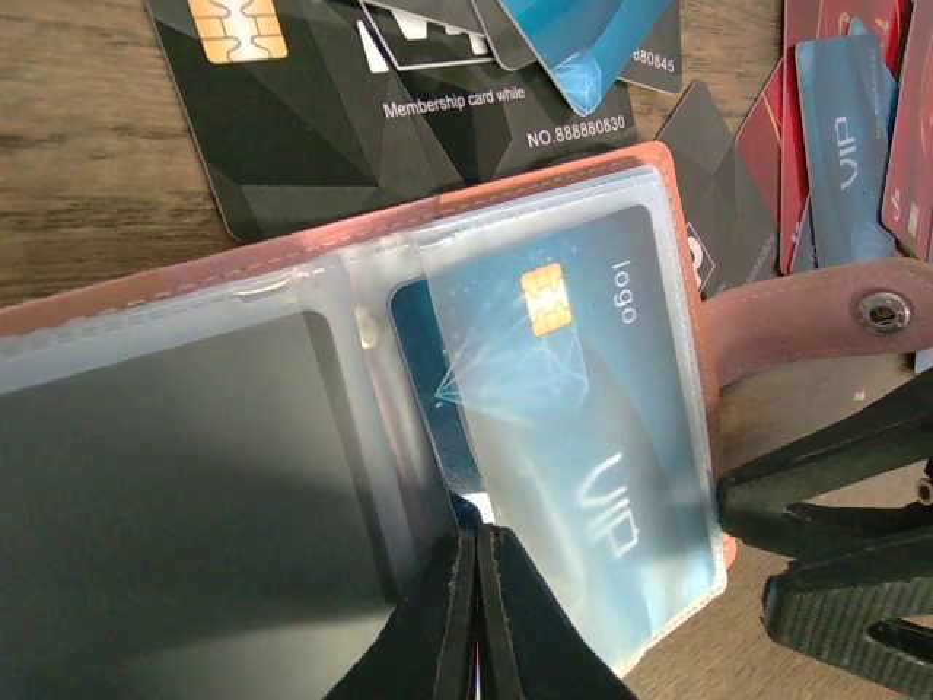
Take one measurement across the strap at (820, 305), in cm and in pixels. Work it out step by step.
Real size ≈ 1.9 cm
Edges: (815, 272), (830, 358)
Apparent size = √((830 - 815)² + (358 - 272)²) = 87 px
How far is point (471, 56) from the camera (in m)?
0.095
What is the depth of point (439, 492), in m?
0.089
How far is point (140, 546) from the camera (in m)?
0.066
